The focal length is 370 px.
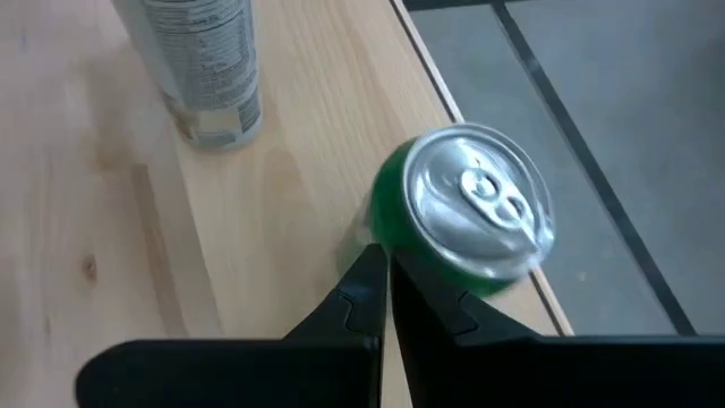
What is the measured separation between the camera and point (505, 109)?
141.3 cm

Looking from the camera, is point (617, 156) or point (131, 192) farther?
point (617, 156)

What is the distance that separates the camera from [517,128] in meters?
1.391

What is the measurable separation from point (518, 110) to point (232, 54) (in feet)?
4.763

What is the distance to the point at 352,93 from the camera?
0.899 feet

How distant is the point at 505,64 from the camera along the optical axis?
149.4 cm

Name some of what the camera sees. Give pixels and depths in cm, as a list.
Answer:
- tall slim pale can (199, 62): 16.1 cm
- green can (470, 221): 11.4 cm

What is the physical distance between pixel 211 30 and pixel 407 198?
108mm

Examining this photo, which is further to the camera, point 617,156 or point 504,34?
point 504,34

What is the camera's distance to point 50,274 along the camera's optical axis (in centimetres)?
23.6

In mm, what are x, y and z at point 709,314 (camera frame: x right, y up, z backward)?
(1209, -387, -1260)

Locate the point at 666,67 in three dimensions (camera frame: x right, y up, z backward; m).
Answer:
(1.399, 0.624, -1.662)

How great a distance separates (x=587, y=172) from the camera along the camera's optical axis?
1.380m

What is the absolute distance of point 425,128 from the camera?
0.275m

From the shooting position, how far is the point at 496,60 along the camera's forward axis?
1.492 m

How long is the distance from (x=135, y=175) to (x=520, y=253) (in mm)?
270

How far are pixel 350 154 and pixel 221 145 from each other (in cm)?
8.5

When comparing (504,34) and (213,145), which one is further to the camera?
(504,34)
